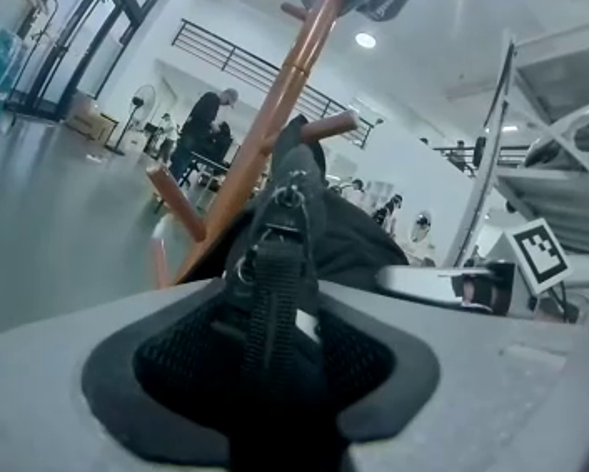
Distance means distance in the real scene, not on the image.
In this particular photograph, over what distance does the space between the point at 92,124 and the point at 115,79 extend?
132.0 cm

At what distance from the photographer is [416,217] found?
14.678 ft

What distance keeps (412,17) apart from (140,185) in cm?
579.9

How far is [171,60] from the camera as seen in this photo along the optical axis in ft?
14.875

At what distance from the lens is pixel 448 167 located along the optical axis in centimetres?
445.8

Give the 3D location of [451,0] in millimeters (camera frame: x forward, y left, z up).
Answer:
(2882, -3012, 3809)

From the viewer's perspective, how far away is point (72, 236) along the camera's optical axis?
1259 millimetres

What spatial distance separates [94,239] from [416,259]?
13.417ft

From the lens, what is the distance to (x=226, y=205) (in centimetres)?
24.8

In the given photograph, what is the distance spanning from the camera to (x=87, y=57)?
2.605m

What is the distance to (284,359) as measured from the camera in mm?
91

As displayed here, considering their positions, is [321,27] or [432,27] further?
[432,27]

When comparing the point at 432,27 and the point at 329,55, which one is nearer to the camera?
the point at 432,27

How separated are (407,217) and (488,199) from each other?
4155 millimetres

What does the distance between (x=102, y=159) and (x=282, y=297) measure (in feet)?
13.226

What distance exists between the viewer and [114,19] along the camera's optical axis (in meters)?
2.507

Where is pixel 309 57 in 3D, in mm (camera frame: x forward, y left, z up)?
(231, -22, 192)

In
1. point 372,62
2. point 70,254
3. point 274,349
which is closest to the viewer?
point 274,349

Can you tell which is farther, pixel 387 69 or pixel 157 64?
pixel 387 69

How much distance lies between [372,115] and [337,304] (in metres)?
7.373

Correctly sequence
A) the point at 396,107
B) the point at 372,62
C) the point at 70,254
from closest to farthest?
1. the point at 70,254
2. the point at 372,62
3. the point at 396,107

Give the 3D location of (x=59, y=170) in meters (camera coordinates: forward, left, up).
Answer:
(1.748, 2.223, 0.470)

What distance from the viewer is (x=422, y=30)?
385.1 cm
